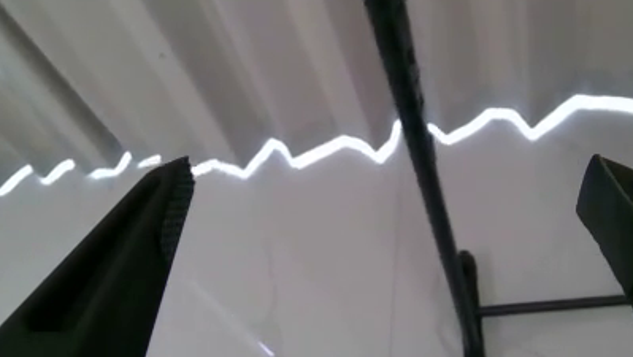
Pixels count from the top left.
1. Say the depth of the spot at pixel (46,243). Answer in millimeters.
about 1393 mm
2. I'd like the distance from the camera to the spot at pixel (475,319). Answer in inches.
about 32.2 in
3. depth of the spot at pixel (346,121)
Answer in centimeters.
about 121.9 cm
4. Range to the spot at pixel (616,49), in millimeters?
about 1027 mm
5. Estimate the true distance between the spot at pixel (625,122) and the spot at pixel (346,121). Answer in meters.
about 0.612 m
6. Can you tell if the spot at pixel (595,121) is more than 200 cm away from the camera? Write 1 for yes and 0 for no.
0
